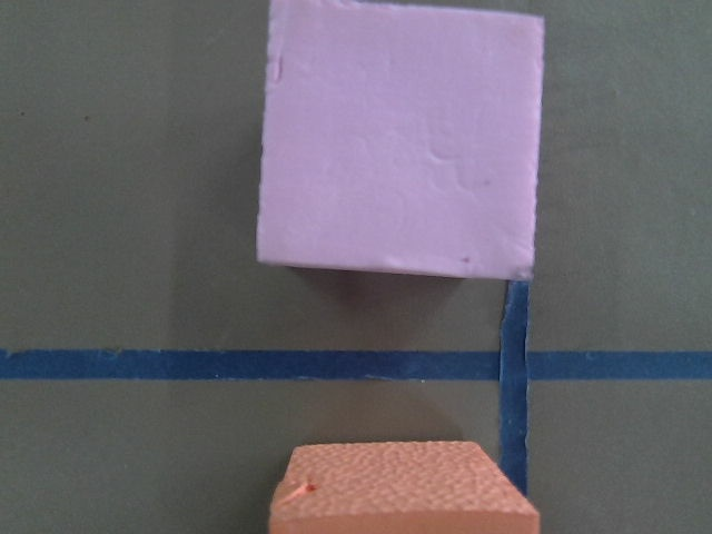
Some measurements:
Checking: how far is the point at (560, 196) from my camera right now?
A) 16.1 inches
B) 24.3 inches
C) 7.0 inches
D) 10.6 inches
C

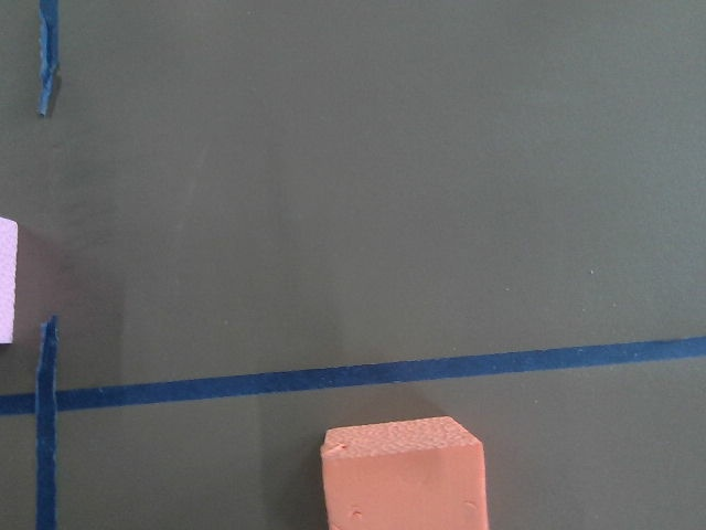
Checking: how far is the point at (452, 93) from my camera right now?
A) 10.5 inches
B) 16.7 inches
A

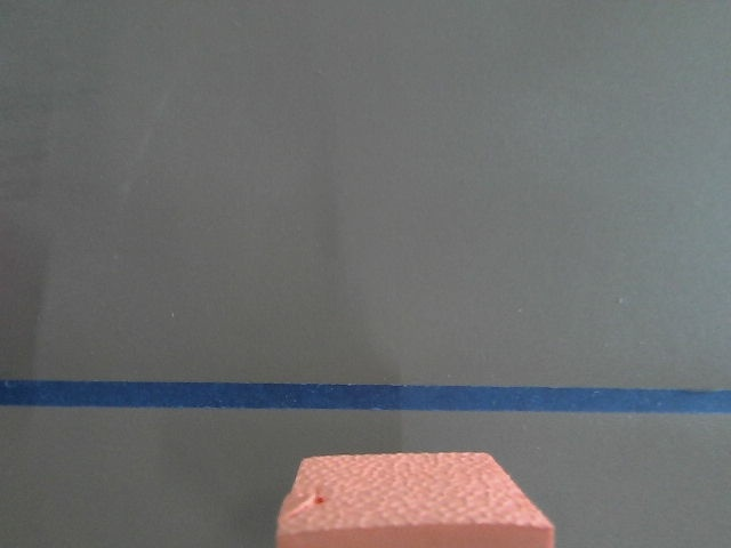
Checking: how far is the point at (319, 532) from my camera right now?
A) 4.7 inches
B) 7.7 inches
A

